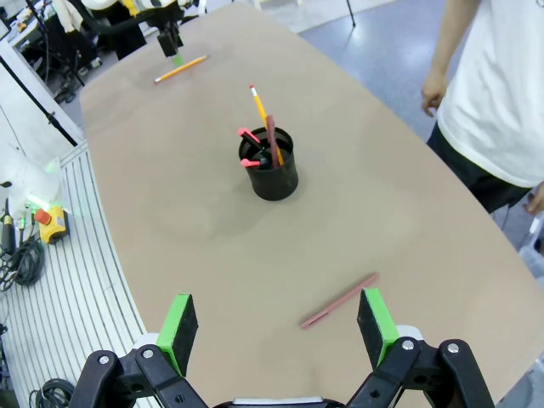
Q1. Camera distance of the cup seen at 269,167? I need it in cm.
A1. about 47.2 centimeters

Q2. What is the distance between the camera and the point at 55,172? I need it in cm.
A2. about 81.4 centimeters

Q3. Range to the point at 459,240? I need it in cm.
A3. about 44.4 centimeters

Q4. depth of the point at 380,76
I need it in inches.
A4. about 74.1 inches

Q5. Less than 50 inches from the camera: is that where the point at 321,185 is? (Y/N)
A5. Y

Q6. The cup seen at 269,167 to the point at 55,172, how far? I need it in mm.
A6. about 775 millimeters

